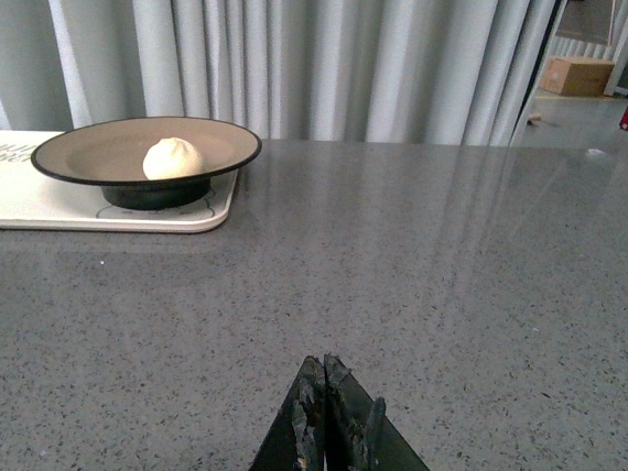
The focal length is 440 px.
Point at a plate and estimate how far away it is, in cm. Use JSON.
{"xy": [103, 154], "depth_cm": 49.0}
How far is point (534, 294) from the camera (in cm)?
33.1
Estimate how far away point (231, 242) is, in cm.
38.9
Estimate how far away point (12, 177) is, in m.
0.51
